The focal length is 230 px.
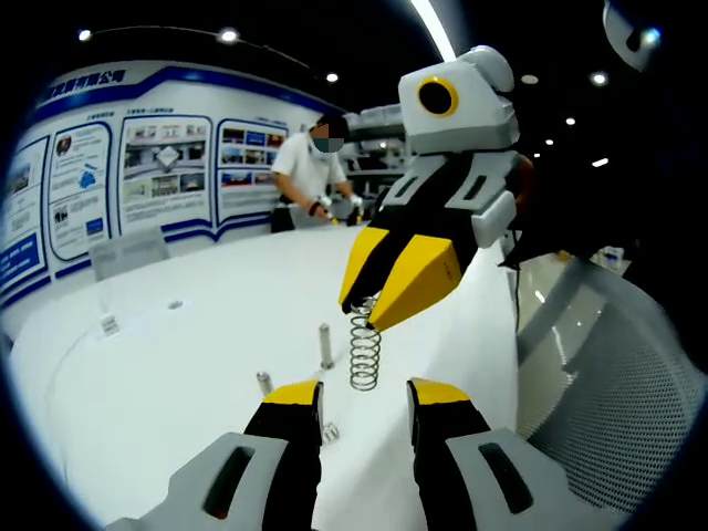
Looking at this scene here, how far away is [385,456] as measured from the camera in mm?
153

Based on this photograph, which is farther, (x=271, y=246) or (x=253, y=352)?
(x=271, y=246)

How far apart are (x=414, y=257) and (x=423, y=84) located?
0.356ft

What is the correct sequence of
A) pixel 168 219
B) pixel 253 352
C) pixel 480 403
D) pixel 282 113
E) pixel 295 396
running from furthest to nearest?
1. pixel 282 113
2. pixel 168 219
3. pixel 253 352
4. pixel 480 403
5. pixel 295 396

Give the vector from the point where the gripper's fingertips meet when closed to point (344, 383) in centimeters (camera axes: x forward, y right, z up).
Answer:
(12.9, -2.1, -6.7)

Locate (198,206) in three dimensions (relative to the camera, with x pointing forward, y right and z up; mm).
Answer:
(1807, -1553, 636)

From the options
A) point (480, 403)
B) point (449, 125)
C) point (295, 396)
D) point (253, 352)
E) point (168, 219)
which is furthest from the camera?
point (168, 219)

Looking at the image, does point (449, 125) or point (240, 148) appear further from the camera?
point (240, 148)

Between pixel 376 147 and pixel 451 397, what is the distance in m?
3.386

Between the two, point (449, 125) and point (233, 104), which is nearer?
point (449, 125)

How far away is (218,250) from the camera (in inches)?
36.39

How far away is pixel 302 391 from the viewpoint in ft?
0.298

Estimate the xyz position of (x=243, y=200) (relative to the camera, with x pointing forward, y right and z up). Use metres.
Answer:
(2.254, -1.264, 0.780)

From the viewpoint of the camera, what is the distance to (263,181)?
2.408 meters

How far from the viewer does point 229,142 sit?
1.871 metres

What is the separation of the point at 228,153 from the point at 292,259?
1.993 meters

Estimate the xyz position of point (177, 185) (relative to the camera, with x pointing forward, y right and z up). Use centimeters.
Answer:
(154.7, -165.8, 79.2)

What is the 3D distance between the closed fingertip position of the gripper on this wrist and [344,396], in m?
0.133

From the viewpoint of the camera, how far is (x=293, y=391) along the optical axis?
0.090 meters

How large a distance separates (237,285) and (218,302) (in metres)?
0.096

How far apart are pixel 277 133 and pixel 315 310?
9.032 ft

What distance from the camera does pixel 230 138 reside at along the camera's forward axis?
1869mm

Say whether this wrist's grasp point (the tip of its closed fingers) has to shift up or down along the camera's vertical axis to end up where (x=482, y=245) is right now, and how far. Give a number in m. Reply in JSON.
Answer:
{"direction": "up", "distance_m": 0.072}

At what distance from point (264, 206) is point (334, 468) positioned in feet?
9.129

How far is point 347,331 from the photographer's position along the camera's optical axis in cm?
35.1

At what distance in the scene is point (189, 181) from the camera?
1647mm

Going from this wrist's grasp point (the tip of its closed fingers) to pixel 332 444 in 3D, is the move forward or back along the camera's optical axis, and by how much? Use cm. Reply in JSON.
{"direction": "forward", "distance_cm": 5.0}
